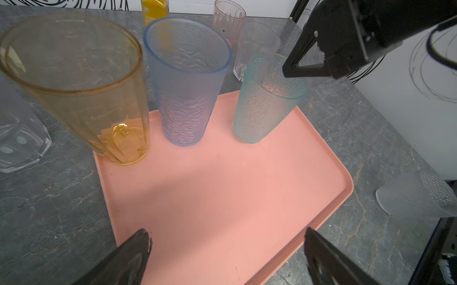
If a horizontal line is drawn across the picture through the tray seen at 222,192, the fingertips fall below it.
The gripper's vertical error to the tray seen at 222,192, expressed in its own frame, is 0.080 m down.
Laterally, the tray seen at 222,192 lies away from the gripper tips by 0.004 m to the left.
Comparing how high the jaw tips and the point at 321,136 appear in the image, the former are lower.
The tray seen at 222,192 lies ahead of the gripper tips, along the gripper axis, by 0.123 m.
